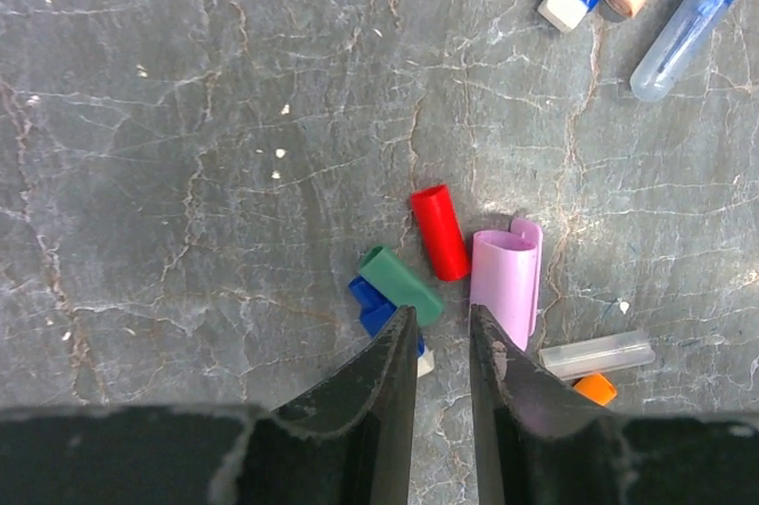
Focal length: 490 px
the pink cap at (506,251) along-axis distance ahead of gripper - 0.015 meters.
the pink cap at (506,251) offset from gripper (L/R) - 0.020 meters to the right.
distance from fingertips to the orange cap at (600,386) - 0.078 meters.
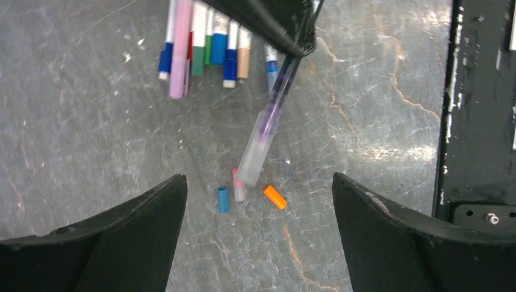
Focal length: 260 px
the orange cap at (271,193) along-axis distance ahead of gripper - 0.073 meters.
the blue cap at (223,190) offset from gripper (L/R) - 0.045 meters to the left.
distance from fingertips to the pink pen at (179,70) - 0.190 meters.
